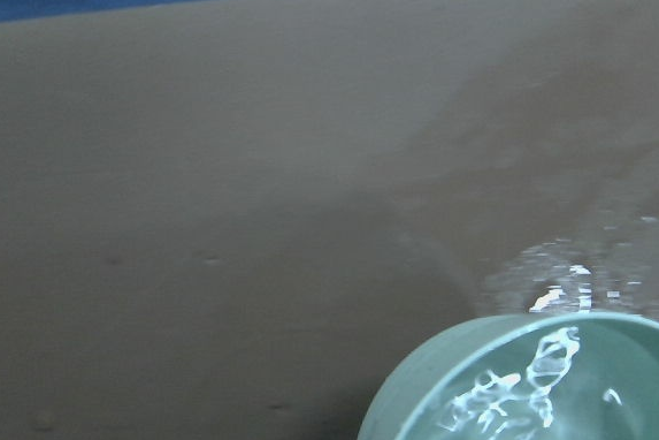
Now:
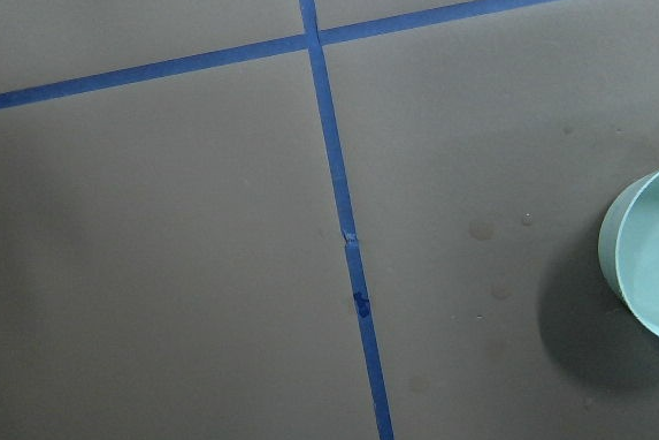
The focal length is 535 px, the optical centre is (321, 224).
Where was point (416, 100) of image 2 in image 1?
out of view
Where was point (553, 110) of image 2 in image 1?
[82, 222]
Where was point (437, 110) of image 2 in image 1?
out of view
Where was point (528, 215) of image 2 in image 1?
[42, 414]
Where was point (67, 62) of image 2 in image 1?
out of view
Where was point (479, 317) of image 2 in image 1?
out of view
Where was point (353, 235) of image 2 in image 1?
out of view
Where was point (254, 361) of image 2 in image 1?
out of view
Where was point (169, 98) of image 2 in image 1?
out of view
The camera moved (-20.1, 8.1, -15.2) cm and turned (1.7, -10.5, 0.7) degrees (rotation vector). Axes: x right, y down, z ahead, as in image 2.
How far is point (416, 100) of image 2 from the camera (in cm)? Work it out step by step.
Match in image 1: out of view, so can't triangulate
Estimated depth ≈ 35.2 cm
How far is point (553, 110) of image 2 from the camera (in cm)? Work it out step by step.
Match in image 1: (82, 222)
Lens distortion: small
Corrected for the turn = (82, 222) rotated by (-1.7, 10.5, -0.7) degrees = (192, 240)
Disparity in x = 192 − 553 = -361 px
Pixels from centre = 192 − 321 = -129 px
Depth = (focal length × move right − pixels from centre × move ahead) / disparity = (535 × (-20.1) − (-129) × (-15.2)) / (-361) = (-10753.5 − 1960.8) / (-361) = -12714.3 / (-361) = 35.2 cm
